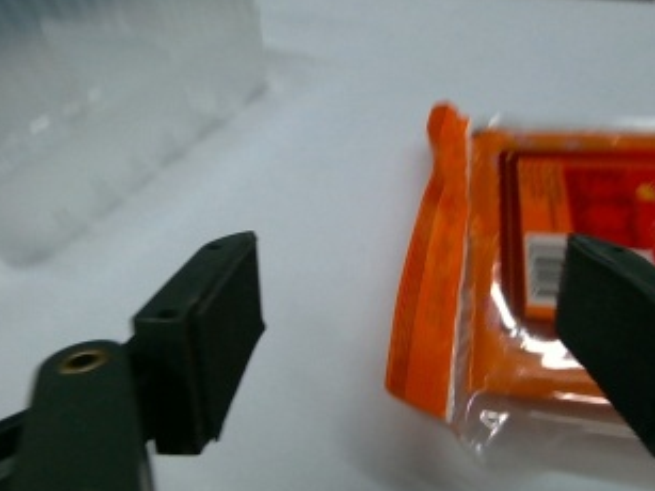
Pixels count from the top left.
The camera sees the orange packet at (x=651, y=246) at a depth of 16 cm.
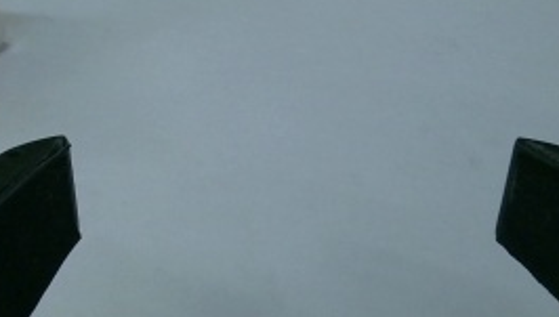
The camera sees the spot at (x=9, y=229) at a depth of 7 cm.
